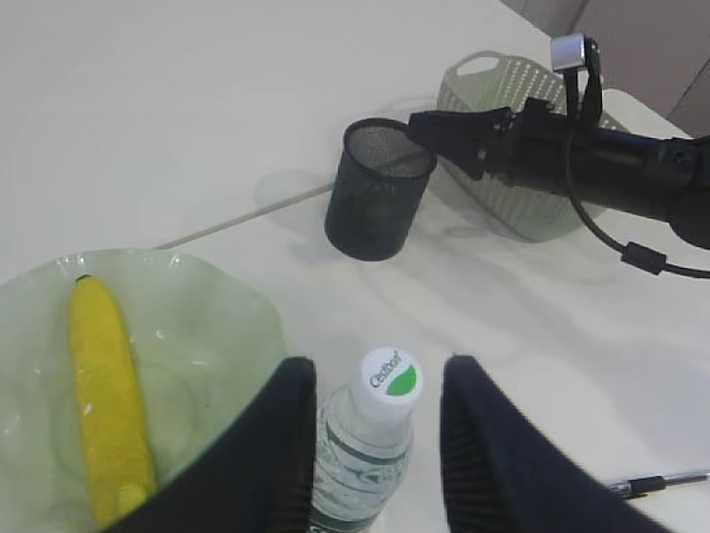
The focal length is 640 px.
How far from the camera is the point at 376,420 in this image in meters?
0.296

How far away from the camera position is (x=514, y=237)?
657 millimetres

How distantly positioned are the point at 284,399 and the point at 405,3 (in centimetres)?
96.2

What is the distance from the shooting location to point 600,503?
2.90 inches

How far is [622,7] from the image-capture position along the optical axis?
76.23 inches

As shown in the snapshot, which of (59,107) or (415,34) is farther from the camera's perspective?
(415,34)

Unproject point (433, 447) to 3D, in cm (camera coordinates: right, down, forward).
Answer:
(5.8, 13.3, 47.9)

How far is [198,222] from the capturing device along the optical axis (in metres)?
0.579

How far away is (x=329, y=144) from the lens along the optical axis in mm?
695

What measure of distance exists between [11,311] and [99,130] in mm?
268

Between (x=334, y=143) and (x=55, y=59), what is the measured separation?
313 millimetres

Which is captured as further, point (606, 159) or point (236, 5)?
point (236, 5)

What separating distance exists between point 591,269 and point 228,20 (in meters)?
0.544

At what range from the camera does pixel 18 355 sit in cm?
42.2

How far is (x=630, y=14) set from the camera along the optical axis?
1924 millimetres

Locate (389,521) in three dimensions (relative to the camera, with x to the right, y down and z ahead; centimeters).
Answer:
(2.3, 17.0, 43.6)

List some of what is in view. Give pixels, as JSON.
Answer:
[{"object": "ruffled glass plate", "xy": [230, 336]}]

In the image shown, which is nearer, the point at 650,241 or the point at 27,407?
the point at 27,407
